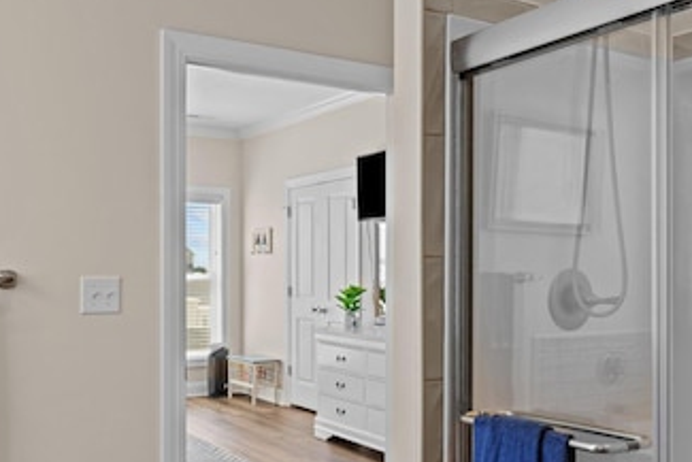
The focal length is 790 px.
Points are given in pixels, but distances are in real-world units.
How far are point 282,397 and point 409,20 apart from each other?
5787mm

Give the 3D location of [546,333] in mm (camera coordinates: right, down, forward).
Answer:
(429, 219, 1656)

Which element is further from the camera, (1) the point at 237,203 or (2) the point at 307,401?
(1) the point at 237,203

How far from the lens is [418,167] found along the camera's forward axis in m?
1.82

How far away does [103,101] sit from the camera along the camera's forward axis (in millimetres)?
2684

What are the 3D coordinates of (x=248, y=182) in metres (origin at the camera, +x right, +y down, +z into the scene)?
(-0.96, -0.48, 8.03)

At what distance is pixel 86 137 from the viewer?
2.65 m

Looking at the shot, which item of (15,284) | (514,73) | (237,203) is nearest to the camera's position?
(514,73)

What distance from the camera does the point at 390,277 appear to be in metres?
2.09

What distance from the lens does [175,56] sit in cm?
279

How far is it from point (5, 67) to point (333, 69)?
3.68 ft

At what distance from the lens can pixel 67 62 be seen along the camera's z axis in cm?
263

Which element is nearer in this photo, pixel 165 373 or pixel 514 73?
pixel 514 73

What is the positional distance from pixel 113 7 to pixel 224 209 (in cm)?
542

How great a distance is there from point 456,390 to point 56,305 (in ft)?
4.65

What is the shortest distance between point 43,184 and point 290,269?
4610mm

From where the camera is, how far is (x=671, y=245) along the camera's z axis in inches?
55.5

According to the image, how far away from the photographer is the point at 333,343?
5931 millimetres

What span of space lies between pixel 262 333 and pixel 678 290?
256 inches

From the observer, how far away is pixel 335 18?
122 inches

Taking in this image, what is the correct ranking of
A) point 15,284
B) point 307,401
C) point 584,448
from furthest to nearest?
1. point 307,401
2. point 15,284
3. point 584,448

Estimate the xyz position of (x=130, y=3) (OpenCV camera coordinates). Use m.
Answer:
(-0.70, -0.75, 2.72)
